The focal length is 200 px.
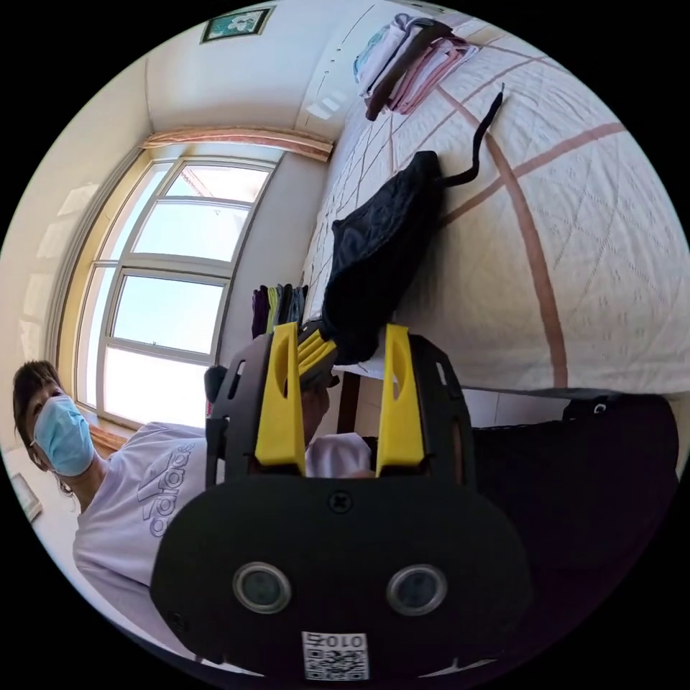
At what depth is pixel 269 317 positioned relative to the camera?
976mm

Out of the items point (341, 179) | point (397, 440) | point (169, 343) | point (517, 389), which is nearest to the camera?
point (397, 440)

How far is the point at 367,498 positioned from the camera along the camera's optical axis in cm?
4.6

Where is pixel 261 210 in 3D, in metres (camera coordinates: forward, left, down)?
(1.347, 0.687, -1.185)

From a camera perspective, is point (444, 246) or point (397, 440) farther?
point (444, 246)

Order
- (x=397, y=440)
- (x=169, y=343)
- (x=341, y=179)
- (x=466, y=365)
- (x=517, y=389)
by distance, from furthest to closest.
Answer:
(x=169, y=343) > (x=341, y=179) > (x=466, y=365) > (x=517, y=389) > (x=397, y=440)

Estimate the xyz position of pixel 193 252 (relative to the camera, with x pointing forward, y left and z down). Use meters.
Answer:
(1.310, 1.290, -0.858)

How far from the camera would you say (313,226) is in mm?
1353

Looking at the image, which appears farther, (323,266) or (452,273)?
(323,266)

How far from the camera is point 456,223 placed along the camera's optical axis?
6.16 inches

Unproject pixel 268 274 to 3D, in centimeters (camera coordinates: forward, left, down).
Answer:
(136.1, 56.2, -57.6)

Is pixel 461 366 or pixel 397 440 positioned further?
pixel 461 366

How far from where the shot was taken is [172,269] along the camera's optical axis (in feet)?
4.059

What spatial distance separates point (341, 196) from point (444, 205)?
0.721 metres

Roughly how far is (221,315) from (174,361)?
61.9 cm

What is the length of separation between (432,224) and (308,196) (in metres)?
1.797

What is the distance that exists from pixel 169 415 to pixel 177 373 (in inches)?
14.65

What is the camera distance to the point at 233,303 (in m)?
1.299

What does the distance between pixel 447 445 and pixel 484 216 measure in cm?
18.4

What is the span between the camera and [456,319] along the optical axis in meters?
0.172

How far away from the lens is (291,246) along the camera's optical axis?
1.396 m

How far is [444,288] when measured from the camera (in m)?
0.179

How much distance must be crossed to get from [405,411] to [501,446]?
163mm
